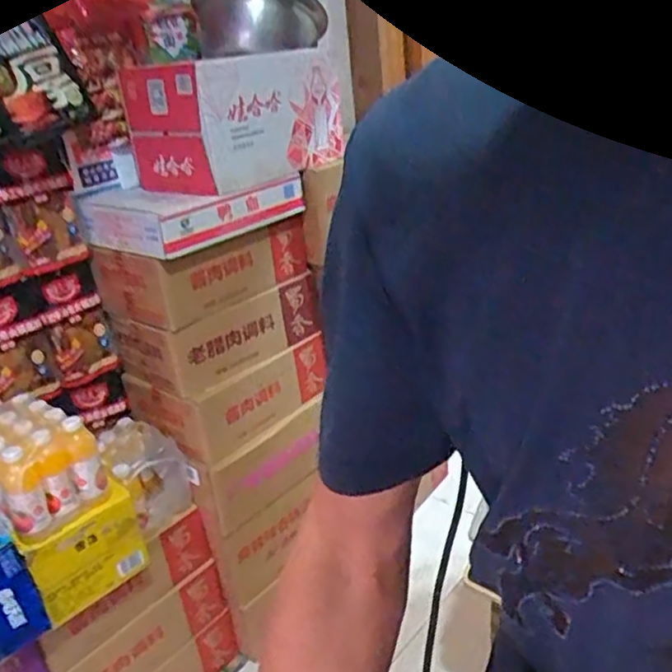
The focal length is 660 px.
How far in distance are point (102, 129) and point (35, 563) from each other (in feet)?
2.593

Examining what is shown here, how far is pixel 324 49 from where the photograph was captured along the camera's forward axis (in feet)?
4.397

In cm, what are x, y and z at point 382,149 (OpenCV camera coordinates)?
(2.2, -8.7, 30.8)

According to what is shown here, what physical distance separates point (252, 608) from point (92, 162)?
988 mm

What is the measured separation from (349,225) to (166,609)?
1.239 m

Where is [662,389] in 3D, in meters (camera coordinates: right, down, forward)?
(0.115, 0.019, 0.232)

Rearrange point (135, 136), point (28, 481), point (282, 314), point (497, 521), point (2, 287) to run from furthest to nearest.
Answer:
point (282, 314) > point (135, 136) > point (2, 287) > point (28, 481) > point (497, 521)

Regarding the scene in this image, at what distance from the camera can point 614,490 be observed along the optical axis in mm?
255

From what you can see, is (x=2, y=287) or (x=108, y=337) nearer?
(x=2, y=287)

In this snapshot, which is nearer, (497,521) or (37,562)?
(497,521)

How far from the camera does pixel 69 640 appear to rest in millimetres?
1180

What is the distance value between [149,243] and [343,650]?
0.901 m

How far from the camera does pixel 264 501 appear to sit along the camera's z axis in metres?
1.410

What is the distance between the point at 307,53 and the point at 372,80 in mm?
384

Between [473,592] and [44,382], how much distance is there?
864mm

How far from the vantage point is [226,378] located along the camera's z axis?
51.89 inches

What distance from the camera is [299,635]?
411 millimetres

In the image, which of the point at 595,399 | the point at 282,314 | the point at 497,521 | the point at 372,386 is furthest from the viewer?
the point at 282,314

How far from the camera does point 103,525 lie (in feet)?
3.745

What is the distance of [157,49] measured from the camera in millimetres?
1295

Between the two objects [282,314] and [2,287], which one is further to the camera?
[282,314]

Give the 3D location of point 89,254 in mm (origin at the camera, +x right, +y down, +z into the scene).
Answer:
(-474, -156, 1266)

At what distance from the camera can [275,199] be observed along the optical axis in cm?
132.3
